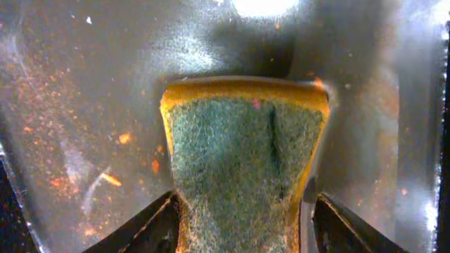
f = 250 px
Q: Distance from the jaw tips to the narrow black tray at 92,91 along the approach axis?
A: 18 mm
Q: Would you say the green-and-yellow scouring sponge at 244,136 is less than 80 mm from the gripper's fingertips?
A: yep
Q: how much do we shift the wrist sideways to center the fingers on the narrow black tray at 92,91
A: left: 58 mm
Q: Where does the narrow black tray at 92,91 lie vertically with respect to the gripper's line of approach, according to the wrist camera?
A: up: 39 mm
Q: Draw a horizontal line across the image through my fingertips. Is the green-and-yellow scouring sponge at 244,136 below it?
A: nope
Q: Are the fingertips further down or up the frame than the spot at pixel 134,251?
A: up
